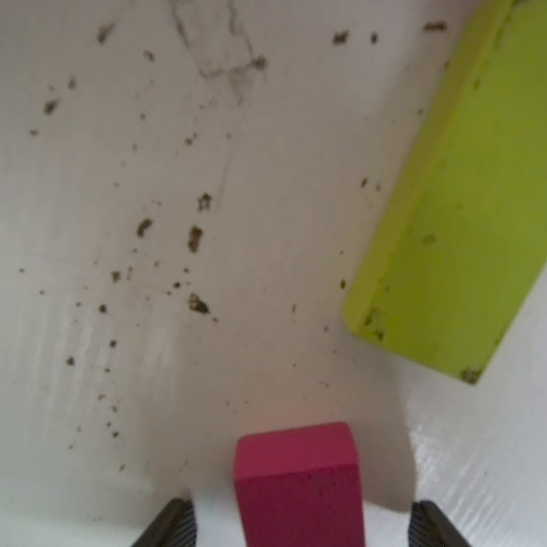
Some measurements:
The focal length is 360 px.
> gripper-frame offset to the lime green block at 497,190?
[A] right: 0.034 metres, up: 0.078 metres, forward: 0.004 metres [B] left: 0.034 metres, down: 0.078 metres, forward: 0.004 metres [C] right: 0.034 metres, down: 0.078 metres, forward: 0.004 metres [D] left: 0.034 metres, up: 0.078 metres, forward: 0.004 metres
A
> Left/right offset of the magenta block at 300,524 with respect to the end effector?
Left: 0.001 metres
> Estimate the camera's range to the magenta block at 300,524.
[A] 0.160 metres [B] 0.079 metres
B
